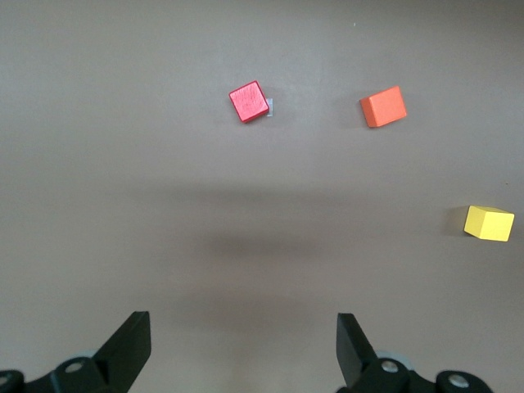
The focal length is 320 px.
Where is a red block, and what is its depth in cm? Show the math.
Position in the image: (247, 101)
Edges: (241, 86), (256, 117)
Span in pixels = √((256 - 241)² + (117 - 86)²) = 34 px
Real span ≈ 5.2 cm
Distance from the camera = focal length × real span / span in pixels = 320 × 5.2 / 34 = 48.9 cm
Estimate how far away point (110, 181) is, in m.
0.570
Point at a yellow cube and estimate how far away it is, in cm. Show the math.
Position in the image: (490, 223)
Edges: (484, 239), (492, 207)
Span in pixels = √((492 - 484)² + (239 - 207)²) = 33 px
Real span ≈ 5.7 cm
Distance from the camera = focal length × real span / span in pixels = 320 × 5.7 / 33 = 55.3 cm
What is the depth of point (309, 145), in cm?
55.6
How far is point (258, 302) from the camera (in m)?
0.620
